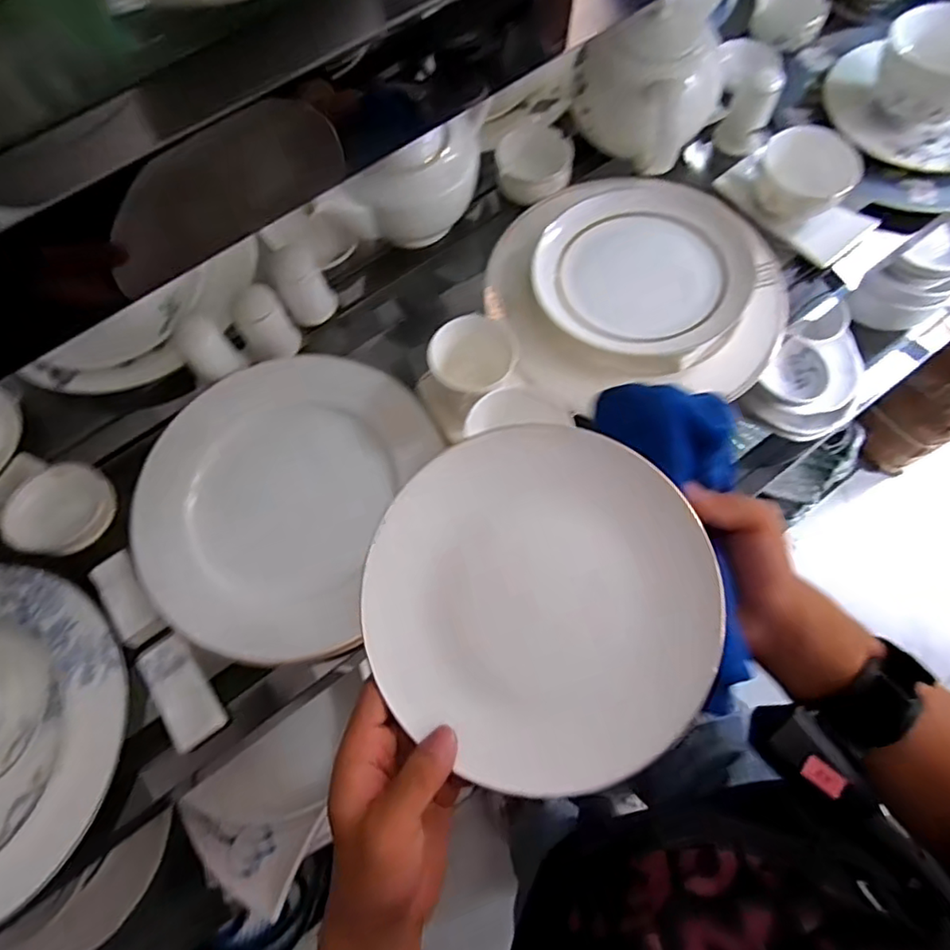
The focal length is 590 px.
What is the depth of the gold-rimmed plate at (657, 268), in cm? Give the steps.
Edge pixels: (530, 268), (755, 268)
Real span ≈ 19.9 cm
Apparent span = 755 - 530 = 225 px
Distance from the camera = focal length · real span / apparent span = 590 · 19.9 / 225 = 52.2 cm
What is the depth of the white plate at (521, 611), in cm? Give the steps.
Edge pixels: (542, 425), (542, 797)
Real span ≈ 19.7 cm
Apparent span = 797 - 425 = 372 px
Distance from the camera = focal length · real span / apparent span = 590 · 19.7 / 372 = 31.2 cm
